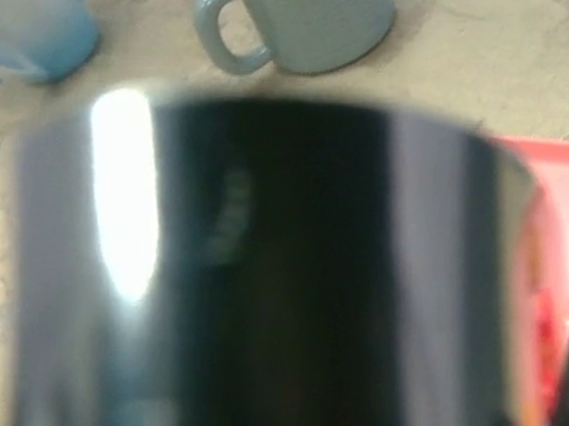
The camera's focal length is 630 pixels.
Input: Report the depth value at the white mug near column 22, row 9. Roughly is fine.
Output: about 562 mm
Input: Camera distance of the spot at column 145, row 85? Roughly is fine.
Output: about 546 mm
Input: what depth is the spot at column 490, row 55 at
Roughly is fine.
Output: about 399 mm
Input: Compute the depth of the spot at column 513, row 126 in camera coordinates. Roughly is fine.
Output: about 355 mm
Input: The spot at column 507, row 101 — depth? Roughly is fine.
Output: about 369 mm
